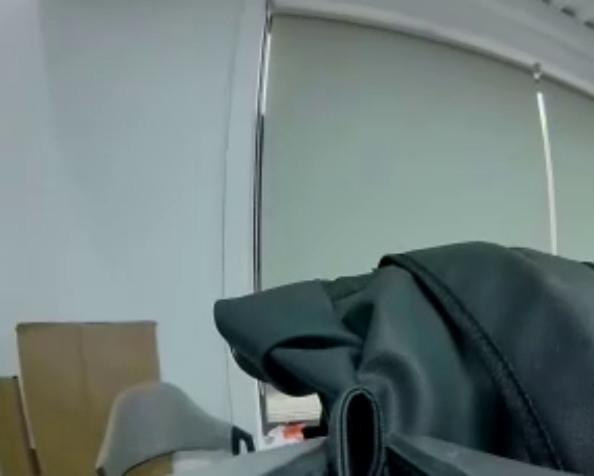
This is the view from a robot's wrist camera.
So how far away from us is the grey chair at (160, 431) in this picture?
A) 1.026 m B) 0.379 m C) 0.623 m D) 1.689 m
A)
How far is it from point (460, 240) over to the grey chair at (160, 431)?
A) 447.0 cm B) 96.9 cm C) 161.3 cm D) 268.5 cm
C)
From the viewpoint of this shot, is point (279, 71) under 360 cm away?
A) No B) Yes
B)
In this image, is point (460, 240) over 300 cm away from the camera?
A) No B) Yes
A)
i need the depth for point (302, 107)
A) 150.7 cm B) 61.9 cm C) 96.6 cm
A)
